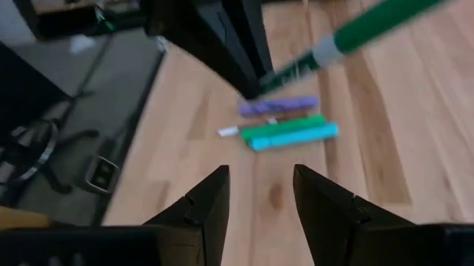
Does the green marker near (364, 32) lie on the left-hand or right-hand side of the gripper?

My answer: right.

Teleop check: in the wrist view, should I jog up or down to line up with the green marker near (364, 32), and how far? A rough figure will do.

0.06 m up.

Guess how far the green marker near (364, 32) is from the lens. A rough figure will do.

0.08 m.

